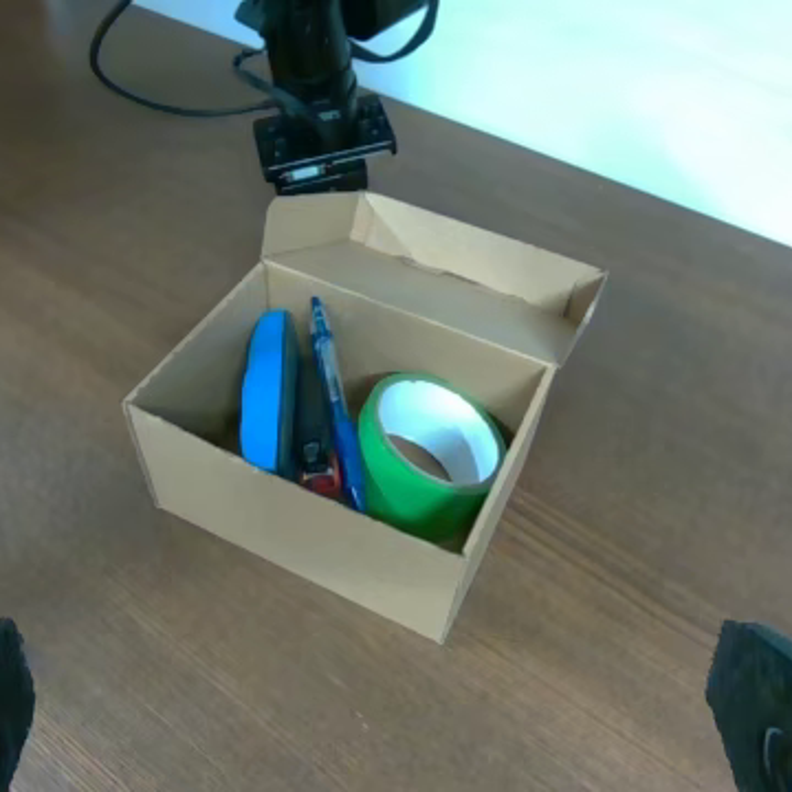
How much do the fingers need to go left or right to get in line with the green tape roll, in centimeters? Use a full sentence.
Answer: Compared with the fingertips, the green tape roll sits off to the side by 2.4 centimetres to the right.
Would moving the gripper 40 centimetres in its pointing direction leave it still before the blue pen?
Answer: No
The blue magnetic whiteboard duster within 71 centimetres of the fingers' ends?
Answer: Yes
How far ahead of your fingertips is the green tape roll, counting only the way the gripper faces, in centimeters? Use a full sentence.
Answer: In the pointing direction, the distance still to close between the jaws and the green tape roll is 32.5 centimetres.
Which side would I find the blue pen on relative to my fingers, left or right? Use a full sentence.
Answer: To reach the blue pen, the hand has to go left.
